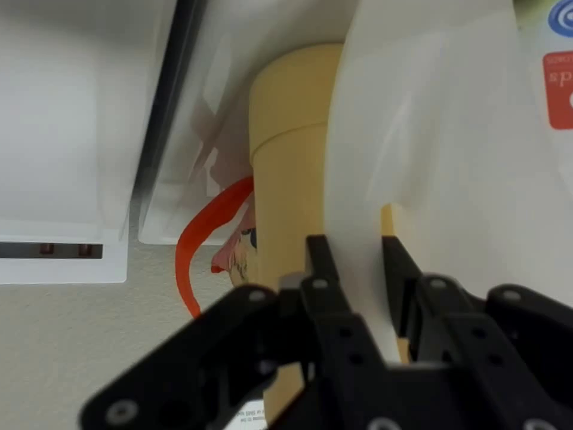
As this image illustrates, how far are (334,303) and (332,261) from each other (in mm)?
29

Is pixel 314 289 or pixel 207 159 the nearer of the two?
pixel 314 289

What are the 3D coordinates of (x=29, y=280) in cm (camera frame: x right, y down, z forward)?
(-40.9, 10.5, 68.3)

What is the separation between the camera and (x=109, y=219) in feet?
1.736

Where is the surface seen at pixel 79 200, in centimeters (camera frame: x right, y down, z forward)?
(-22.0, -1.6, 45.9)

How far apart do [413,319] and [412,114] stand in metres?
0.087

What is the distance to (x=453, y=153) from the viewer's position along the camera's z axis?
0.627 feet

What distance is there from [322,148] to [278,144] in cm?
2.6

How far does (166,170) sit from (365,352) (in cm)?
34.1

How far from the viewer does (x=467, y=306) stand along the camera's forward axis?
0.386 feet

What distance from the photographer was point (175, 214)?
53.0 cm

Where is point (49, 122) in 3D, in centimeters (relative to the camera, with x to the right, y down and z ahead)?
(-16.4, -6.4, 29.9)

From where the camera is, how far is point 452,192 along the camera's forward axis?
19.1cm

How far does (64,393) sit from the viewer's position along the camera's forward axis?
0.695m

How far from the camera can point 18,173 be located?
0.381 metres

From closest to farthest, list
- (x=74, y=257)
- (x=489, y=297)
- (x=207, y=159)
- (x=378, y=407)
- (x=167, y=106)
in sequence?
(x=378, y=407), (x=489, y=297), (x=167, y=106), (x=207, y=159), (x=74, y=257)

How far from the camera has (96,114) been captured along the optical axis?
0.958 ft

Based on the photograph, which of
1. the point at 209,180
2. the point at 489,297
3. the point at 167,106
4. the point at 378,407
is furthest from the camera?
the point at 209,180

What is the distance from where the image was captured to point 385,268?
15.7cm

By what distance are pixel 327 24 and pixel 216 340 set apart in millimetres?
181

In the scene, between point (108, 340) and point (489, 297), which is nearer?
point (489, 297)

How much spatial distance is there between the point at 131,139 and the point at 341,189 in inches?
8.59

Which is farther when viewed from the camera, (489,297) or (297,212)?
(297,212)
